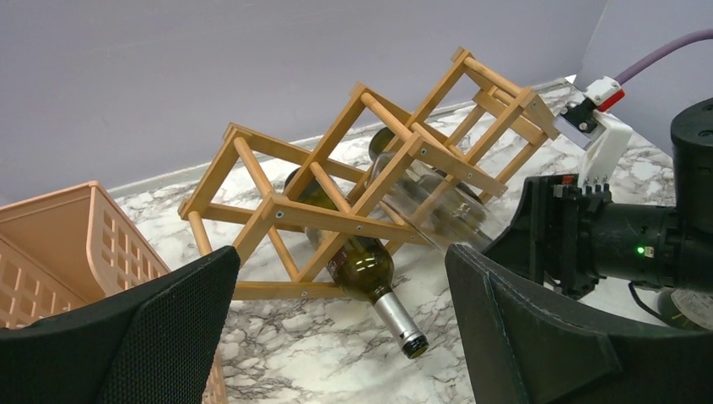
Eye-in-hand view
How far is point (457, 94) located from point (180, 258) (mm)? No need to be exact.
630 millimetres.
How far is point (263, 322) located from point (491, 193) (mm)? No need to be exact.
353 millimetres.
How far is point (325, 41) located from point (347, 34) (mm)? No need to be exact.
39 millimetres.
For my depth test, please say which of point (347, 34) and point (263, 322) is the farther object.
Point (347, 34).
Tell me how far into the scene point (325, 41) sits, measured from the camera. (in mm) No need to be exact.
613 millimetres.
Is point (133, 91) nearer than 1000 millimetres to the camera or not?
Yep.
